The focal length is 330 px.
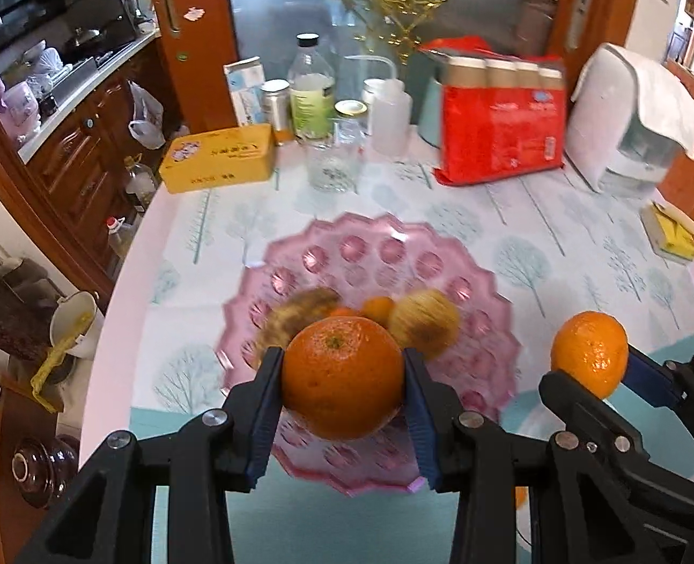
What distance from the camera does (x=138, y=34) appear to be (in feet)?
4.037

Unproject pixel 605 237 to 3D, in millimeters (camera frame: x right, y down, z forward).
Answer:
(459, -75, 449)

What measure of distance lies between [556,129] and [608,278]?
0.901 feet

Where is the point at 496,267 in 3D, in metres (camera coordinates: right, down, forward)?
(0.200, -0.018, 0.410)

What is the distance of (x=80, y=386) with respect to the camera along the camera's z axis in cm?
97.2

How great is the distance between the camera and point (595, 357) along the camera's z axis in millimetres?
104

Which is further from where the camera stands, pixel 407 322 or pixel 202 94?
pixel 202 94

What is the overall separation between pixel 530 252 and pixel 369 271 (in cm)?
24.9

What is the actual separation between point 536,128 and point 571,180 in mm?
165

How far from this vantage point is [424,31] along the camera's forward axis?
452 millimetres

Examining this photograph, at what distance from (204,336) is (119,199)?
4.424 ft

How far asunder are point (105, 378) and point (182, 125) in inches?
75.49

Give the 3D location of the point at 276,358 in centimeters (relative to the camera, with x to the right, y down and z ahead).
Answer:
(-2.4, 2.6, 11.0)

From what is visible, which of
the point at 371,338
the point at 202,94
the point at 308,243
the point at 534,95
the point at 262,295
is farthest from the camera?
the point at 202,94

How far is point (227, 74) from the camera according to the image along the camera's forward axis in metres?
0.461

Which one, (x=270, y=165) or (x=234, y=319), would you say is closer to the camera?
(x=234, y=319)

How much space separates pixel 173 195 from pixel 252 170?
5.75 inches

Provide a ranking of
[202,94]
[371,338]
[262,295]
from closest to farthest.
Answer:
1. [371,338]
2. [262,295]
3. [202,94]

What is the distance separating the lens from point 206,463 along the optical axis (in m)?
0.062

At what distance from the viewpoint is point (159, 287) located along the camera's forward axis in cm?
38.8

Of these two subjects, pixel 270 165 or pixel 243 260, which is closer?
pixel 243 260

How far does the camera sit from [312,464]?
23.2cm

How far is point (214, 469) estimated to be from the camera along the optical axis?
0.063 meters
